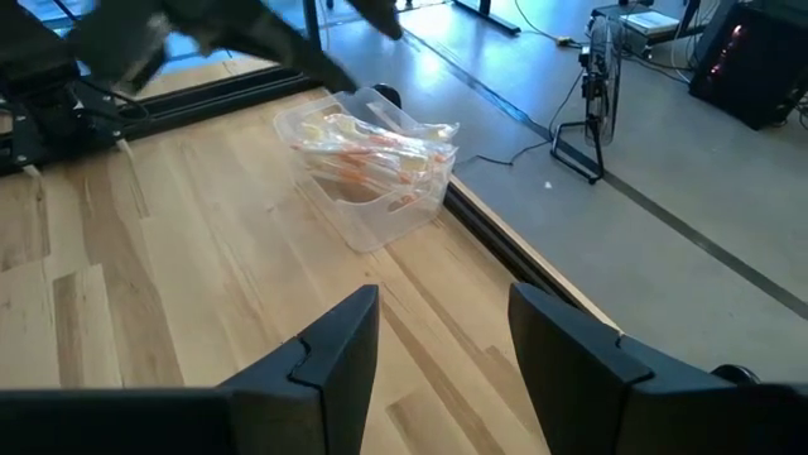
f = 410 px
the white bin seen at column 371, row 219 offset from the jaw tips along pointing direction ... 0.292m
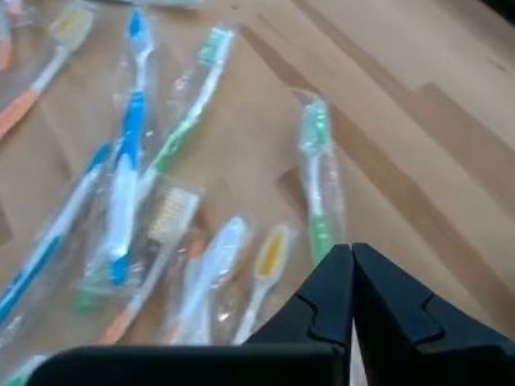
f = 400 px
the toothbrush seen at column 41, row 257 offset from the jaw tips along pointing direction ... 0.083m
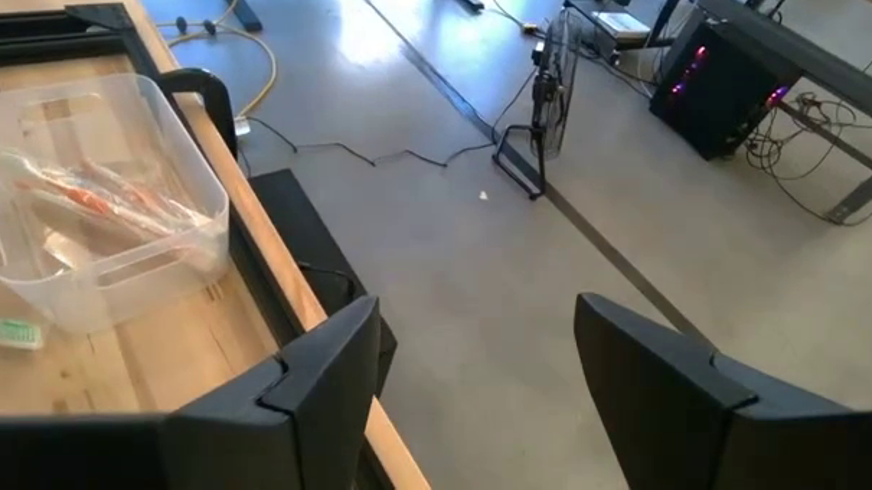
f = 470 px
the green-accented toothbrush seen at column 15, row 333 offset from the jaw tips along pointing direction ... 0.172m
